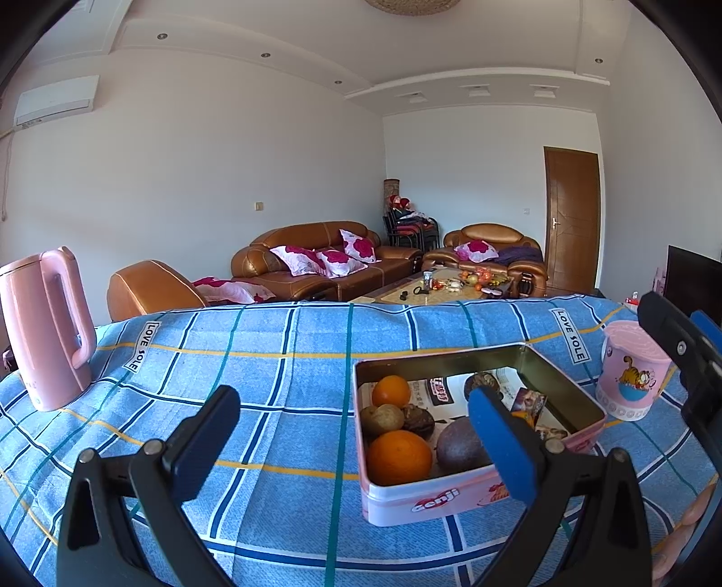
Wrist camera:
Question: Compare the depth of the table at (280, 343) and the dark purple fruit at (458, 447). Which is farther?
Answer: table

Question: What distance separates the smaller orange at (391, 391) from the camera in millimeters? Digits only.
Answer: 240

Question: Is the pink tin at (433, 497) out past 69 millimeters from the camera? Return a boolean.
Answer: True

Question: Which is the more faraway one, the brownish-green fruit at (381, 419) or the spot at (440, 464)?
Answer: brownish-green fruit at (381, 419)

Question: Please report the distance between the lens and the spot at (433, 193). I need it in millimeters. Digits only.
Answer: 3920

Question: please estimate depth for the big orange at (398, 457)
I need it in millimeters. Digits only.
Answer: 159

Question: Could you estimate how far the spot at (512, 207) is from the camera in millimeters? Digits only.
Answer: 3332

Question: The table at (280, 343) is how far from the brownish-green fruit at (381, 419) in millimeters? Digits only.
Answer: 181

